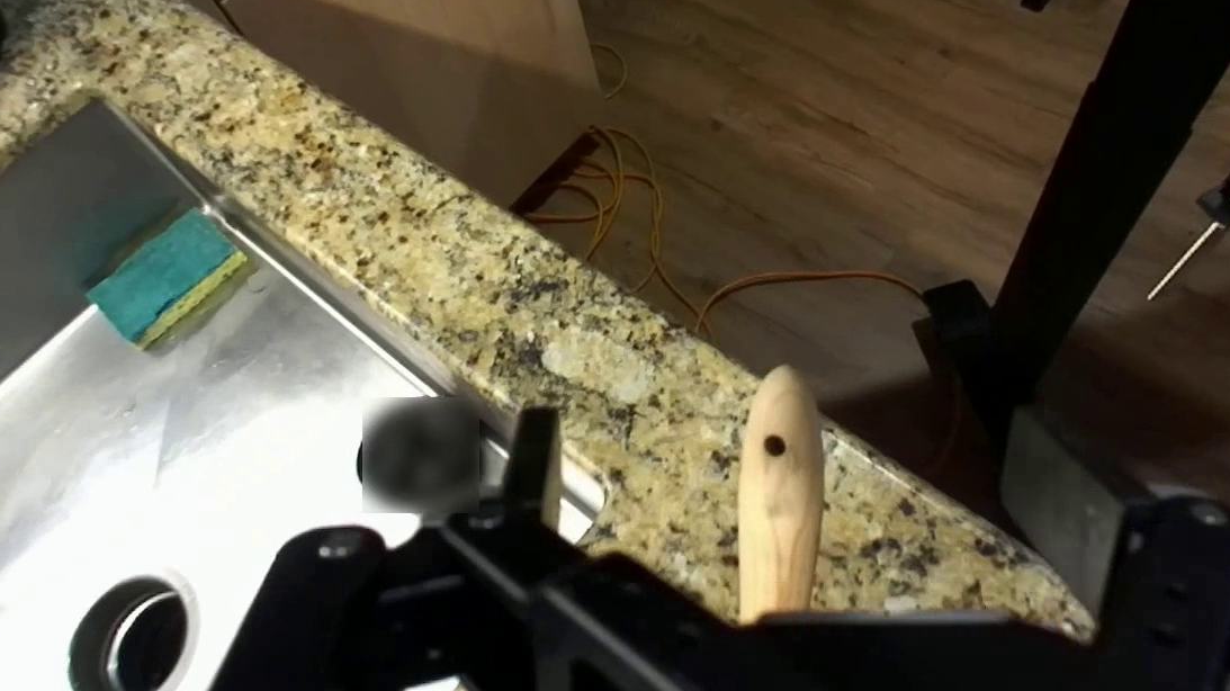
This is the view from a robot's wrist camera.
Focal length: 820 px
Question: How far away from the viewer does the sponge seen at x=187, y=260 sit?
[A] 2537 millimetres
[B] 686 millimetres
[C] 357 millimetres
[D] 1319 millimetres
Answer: B

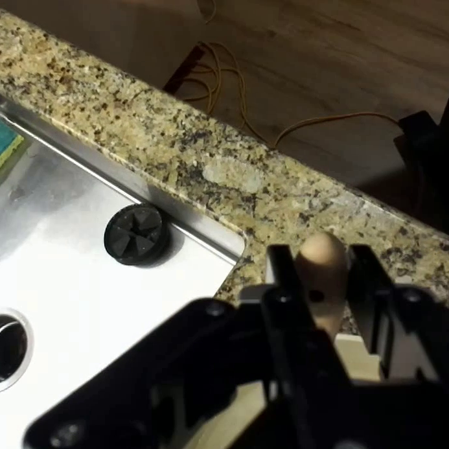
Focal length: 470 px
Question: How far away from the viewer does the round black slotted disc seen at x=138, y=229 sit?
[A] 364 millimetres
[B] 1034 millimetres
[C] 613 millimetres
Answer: C

